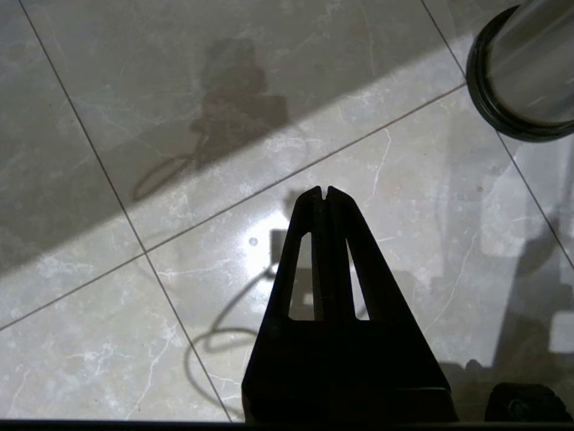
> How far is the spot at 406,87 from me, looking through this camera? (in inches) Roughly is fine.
About 26 inches
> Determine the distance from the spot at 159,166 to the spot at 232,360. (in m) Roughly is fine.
About 0.34 metres
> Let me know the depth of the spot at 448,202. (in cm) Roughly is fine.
About 64 centimetres
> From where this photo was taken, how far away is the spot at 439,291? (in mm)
About 627 millimetres
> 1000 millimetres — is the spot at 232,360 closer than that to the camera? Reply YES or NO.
YES
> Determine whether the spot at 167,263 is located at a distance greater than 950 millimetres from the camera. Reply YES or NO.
NO
